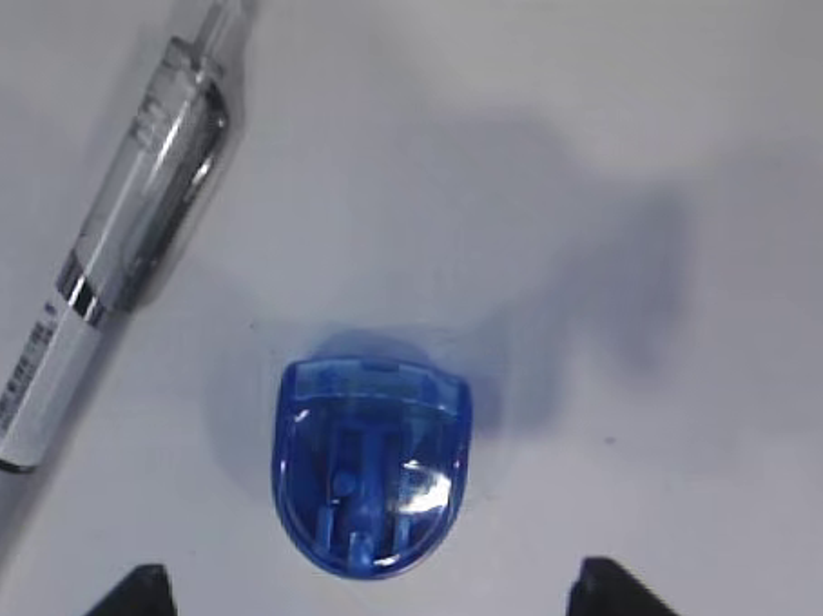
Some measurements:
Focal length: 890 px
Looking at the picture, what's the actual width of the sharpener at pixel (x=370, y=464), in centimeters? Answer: 3.6cm
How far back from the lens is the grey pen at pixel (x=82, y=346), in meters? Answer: 0.167m
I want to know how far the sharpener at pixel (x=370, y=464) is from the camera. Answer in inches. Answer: 6.5in
